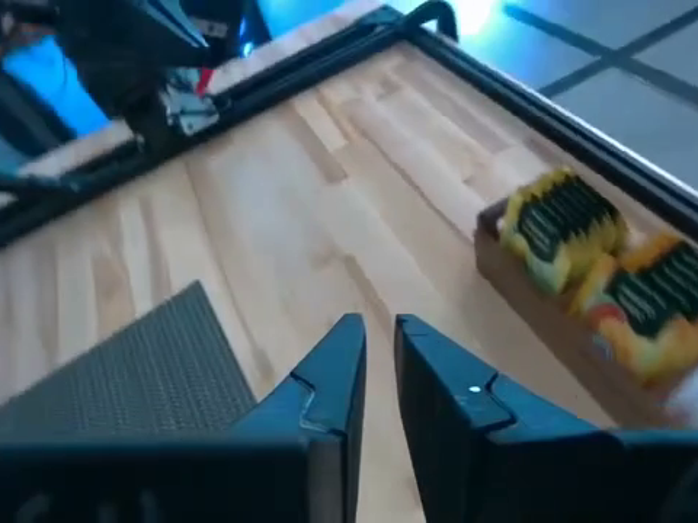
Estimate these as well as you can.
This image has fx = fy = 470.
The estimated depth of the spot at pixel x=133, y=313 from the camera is 47.9 cm.
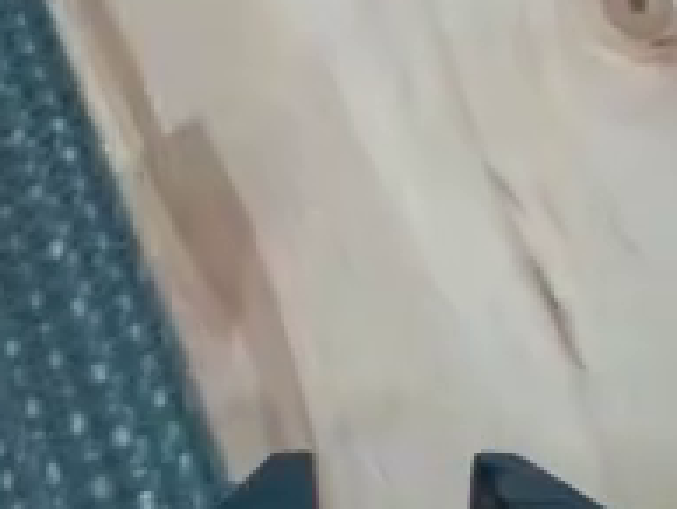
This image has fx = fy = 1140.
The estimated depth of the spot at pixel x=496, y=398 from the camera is 14.6 cm.
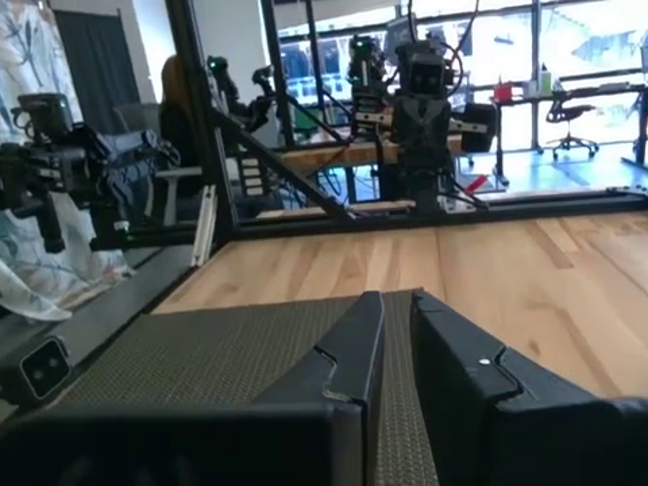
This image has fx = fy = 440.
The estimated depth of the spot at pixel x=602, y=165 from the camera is 351.9 cm.
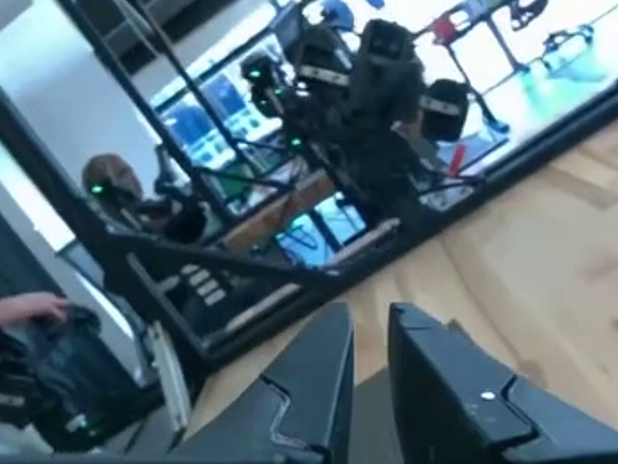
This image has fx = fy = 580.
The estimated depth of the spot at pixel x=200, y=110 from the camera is 314.2 cm.
